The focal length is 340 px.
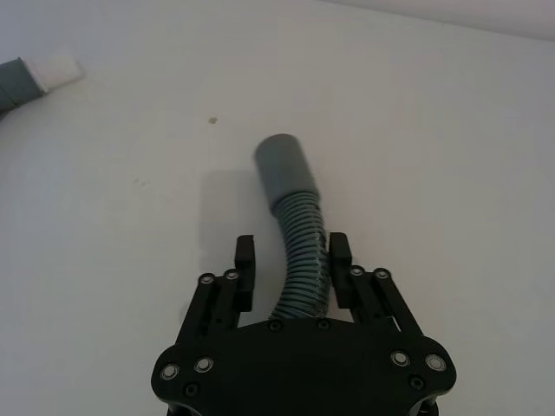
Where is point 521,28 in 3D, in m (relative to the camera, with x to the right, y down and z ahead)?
(0.195, -0.145, 0.272)

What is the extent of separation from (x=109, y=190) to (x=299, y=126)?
0.396 feet

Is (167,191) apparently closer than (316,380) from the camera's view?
No

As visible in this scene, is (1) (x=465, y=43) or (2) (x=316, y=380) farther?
(1) (x=465, y=43)

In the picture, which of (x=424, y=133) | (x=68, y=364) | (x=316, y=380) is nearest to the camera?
(x=316, y=380)

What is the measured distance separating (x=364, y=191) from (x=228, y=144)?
0.287ft

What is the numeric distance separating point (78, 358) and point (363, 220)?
15.7 centimetres

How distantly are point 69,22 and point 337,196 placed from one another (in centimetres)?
26.5

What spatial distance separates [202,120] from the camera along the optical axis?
0.219m

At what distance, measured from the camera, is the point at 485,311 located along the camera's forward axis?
160 millimetres

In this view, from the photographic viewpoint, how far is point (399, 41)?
0.892 feet

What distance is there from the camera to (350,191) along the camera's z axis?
202mm

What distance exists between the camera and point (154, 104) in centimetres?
22.5

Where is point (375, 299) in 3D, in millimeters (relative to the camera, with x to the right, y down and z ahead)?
(40, 38, 140)

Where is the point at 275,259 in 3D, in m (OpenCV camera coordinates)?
(-0.002, 0.027, 0.176)

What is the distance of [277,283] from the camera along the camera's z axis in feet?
0.555

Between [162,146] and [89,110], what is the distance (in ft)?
0.199

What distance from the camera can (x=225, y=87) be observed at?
9.24 inches

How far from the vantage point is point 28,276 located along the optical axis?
170 mm

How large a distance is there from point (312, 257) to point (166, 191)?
0.304 feet

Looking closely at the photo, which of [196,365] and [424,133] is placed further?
[424,133]

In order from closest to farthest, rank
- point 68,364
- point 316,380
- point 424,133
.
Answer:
point 316,380 → point 68,364 → point 424,133

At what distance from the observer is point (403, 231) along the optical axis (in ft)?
0.615
